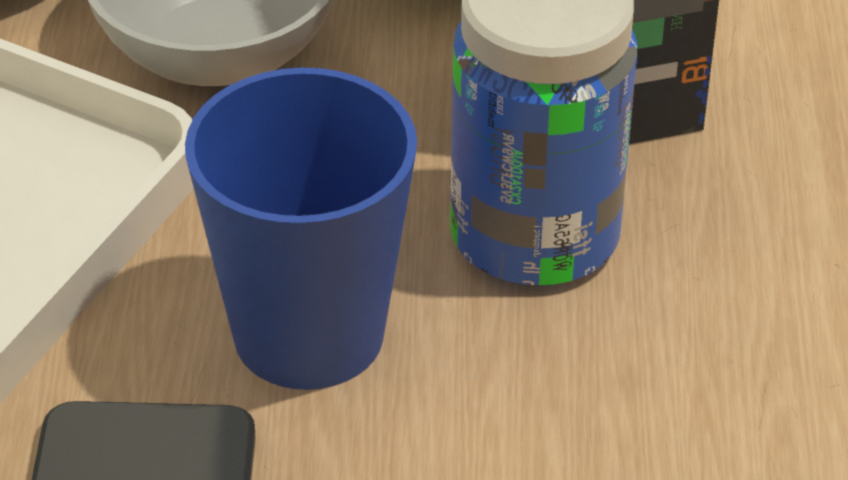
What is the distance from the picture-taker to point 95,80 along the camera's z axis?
0.856 meters

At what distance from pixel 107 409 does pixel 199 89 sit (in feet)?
0.564

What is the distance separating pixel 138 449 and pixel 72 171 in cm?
14.3

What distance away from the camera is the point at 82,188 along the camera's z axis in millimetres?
839

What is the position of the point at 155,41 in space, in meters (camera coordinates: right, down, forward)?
(-0.098, -0.073, 0.844)

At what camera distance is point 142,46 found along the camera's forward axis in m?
0.848

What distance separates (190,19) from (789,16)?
0.237 m

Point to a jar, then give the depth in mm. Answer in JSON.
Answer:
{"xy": [541, 135], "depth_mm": 753}

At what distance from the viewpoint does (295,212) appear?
0.788 m

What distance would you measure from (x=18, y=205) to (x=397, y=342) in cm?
15.1

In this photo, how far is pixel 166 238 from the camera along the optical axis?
82.5cm

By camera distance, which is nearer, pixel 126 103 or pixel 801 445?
pixel 801 445

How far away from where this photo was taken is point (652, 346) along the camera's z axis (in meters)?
0.789

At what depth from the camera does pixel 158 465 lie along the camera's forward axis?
0.739m

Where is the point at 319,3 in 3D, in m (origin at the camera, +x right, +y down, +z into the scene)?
(-0.039, -0.088, 0.861)

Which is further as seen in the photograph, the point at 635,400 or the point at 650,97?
the point at 650,97

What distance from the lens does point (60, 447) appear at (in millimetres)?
744

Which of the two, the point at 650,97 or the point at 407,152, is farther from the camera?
the point at 650,97
